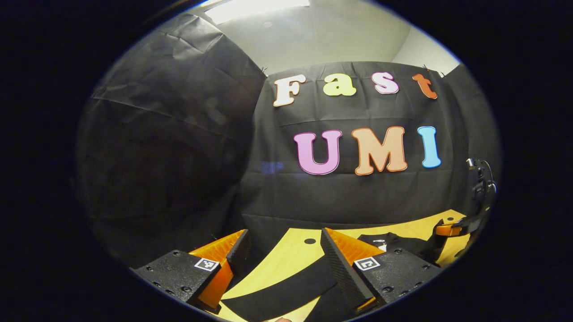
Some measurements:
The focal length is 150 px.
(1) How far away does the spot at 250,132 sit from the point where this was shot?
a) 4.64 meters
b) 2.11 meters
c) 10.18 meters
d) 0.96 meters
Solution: d
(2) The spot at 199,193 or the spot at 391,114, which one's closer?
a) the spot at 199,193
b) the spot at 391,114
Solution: a
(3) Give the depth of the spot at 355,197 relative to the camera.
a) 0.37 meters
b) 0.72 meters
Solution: b
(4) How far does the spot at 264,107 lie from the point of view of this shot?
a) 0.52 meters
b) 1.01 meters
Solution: b
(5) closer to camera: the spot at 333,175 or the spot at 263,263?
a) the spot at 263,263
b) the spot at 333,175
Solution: a
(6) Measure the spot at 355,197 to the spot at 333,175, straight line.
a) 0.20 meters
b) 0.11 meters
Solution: a
